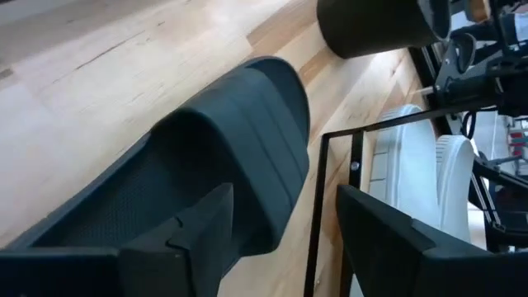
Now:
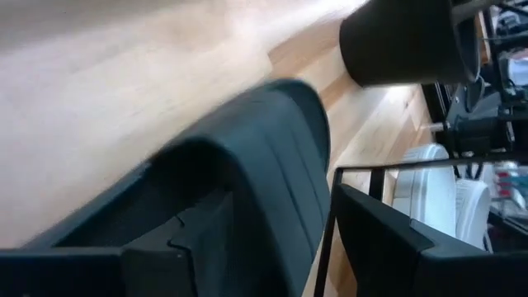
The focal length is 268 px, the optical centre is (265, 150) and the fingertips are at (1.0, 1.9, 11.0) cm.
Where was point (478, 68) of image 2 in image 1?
[450, 29]
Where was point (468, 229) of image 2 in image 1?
[449, 179]
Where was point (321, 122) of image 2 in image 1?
[299, 93]
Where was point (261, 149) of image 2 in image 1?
[241, 122]
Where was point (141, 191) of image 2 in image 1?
[144, 159]
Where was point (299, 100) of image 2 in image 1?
[273, 75]
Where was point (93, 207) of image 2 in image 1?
[101, 179]
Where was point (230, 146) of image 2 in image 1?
[215, 119]
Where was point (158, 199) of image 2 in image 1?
[160, 164]
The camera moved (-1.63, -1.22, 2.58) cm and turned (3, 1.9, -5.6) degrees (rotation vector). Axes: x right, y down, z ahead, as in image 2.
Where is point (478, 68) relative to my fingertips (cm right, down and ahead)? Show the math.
Match in image 1: (450, 29)
Lens distortion: small
Corrected for the turn = (450, 29) rotated by (-3, -1.9, 5.6) degrees = (443, 65)
Disparity in x = 443 - 478 = -35 px
Pixels from centre = 443 - 265 = 178 px
Depth = (focal length · move right - pixels from centre · move ahead) / disparity = (268 · (-1.63) - 178 · 2.58) / (-35) = (-436.84 - 459.24) / (-35) = -896.08 / (-35) = 25.6 cm
Right of the camera ≈ 20.6 cm
Down from the camera ≈ -7.9 cm
Offset = (right, down, depth) - fingertips = (20.6, -7.9, 25.6) - (1.0, 1.9, 11.0) = (19.6, -9.8, 14.6) cm
Between the fingers? no
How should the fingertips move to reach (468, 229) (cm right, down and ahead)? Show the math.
Match in image 1: (449, 179)
Lens distortion: small
Corrected for the turn = (449, 179) rotated by (-3, -1.9, 5.6) degrees = (433, 210)
Disparity in x = 433 - 468 = -35 px
Pixels from centre = 433 - 265 = 168 px
Depth = (focal length · move right - pixels from centre · move ahead) / disparity = (268 · (-1.63) - 168 · 2.58) / (-35) = (-436.84 - 433.44) / (-35) = -870.28 / (-35) = 24.9 cm
Right of the camera ≈ 19.1 cm
Down from the camera ≈ 7.4 cm
Offset = (right, down, depth) - fingertips = (19.1, 7.4, 24.9) - (1.0, 1.9, 11.0) = (18.1, 5.5, 13.9) cm
Between the fingers? no
